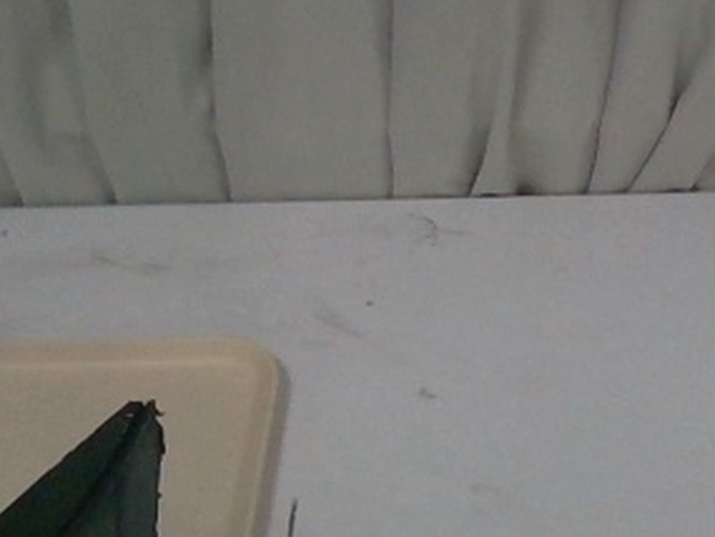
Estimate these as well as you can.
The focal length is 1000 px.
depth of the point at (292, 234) 0.592 metres
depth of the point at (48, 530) 0.082 metres
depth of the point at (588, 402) 0.467 metres
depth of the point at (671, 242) 0.569 metres
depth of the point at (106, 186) 0.614 metres
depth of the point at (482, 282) 0.545 metres
